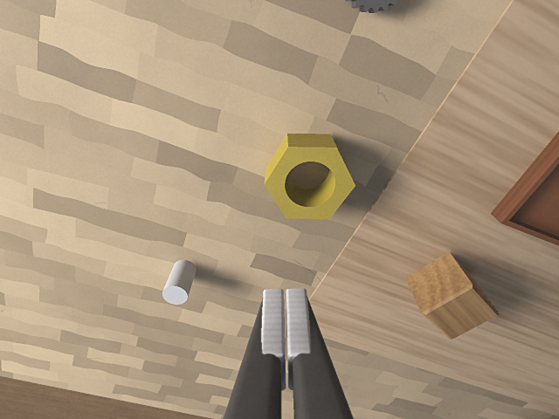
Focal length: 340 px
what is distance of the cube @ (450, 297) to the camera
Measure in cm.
18.5 centimetres

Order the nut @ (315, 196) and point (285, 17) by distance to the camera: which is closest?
Point (285, 17)

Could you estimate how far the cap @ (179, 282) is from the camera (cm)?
19.5 centimetres

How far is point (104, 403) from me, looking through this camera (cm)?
149.1 centimetres

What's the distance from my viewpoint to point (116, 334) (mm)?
248 millimetres

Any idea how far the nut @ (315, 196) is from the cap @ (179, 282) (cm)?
9.3 centimetres

